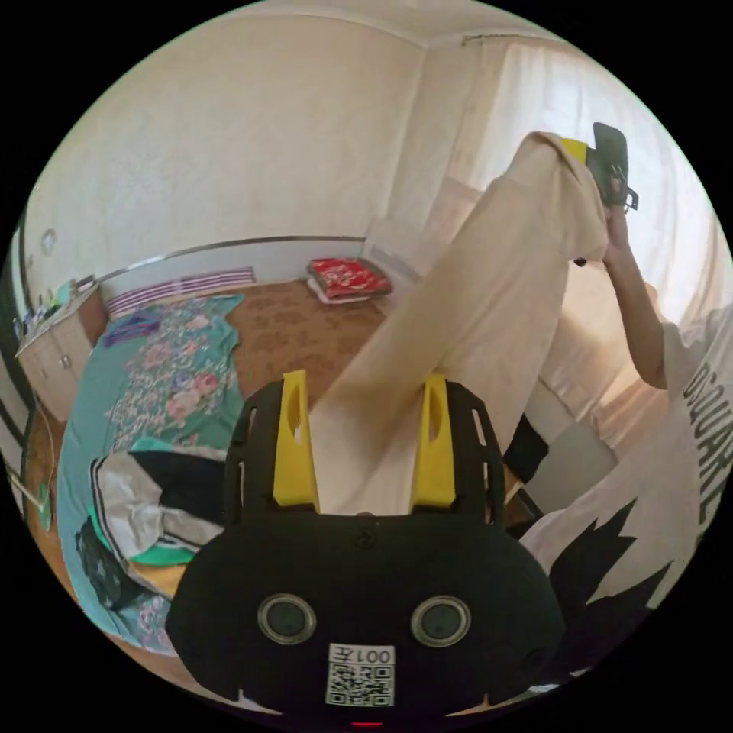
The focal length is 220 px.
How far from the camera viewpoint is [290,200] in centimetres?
133.7

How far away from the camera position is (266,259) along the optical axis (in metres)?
1.578

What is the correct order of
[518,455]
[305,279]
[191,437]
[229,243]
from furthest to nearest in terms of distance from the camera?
[305,279] > [229,243] > [518,455] > [191,437]

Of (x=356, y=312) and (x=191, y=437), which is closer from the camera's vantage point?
(x=191, y=437)

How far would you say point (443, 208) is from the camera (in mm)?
1203

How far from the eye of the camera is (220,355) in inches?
37.06

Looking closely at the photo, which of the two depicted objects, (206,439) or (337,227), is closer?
(206,439)

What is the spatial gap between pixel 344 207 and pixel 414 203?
0.622 meters

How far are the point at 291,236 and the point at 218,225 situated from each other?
2.059 feet

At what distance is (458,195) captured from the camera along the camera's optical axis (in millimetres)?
1075

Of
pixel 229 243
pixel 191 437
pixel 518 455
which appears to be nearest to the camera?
pixel 191 437

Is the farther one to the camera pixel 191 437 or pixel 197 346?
pixel 197 346

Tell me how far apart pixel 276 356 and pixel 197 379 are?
414 millimetres

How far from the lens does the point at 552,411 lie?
875 millimetres

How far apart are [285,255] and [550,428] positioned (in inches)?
90.90

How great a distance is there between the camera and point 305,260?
177.4 cm

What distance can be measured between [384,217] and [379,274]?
68.4 centimetres

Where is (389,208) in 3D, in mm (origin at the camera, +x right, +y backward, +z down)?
(182, -1705, -1581)

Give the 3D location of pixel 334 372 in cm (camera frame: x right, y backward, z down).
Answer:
(-17.9, -103.3, 0.0)

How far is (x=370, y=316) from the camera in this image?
1.542 metres

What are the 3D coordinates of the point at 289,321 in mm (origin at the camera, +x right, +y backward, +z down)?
(-521, -1301, -328)

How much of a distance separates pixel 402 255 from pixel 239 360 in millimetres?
1461

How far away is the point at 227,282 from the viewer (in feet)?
4.842
